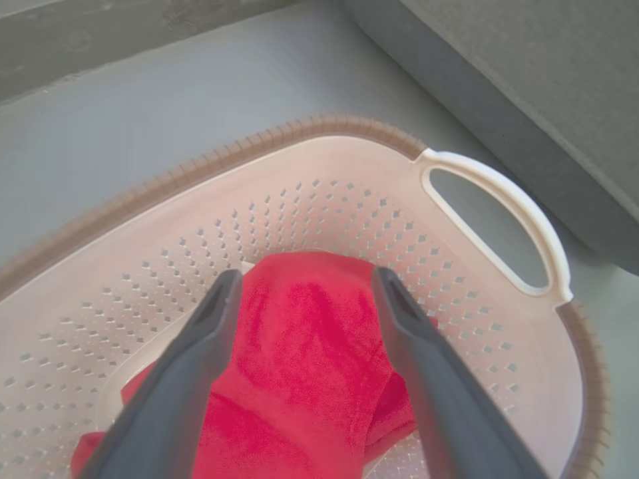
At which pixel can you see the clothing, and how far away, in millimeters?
(305,352), 214 millimeters

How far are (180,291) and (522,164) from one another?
0.325 m

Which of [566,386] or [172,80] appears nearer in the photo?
[566,386]

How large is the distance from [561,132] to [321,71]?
300 mm

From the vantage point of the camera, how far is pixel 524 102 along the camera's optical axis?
0.275 m

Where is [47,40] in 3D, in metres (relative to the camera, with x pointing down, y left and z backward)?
(-0.202, 0.276, -0.304)

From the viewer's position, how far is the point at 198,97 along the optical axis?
38.0 centimetres

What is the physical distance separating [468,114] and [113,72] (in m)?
0.404

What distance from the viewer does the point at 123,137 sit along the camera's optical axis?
33.8cm

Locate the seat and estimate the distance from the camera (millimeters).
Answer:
(586, 99), 240 millimeters

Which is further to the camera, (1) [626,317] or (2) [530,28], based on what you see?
(1) [626,317]

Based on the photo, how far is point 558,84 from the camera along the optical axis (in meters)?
0.248

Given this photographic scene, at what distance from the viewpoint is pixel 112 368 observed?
0.778 ft

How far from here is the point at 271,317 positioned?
21.5cm

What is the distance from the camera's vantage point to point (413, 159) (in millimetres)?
176

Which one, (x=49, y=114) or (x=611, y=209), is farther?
(x=49, y=114)

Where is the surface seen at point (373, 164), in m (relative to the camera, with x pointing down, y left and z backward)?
(-0.045, -0.032, -0.193)

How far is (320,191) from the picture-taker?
0.220 m

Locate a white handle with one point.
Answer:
(505, 199)

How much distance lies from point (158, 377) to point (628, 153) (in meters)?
0.330
